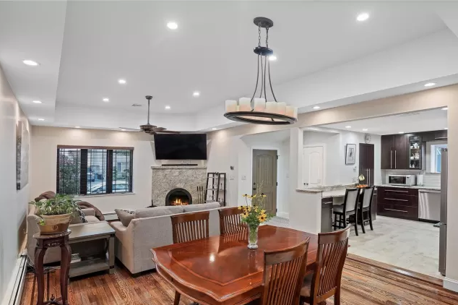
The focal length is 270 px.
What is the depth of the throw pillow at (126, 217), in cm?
388.6
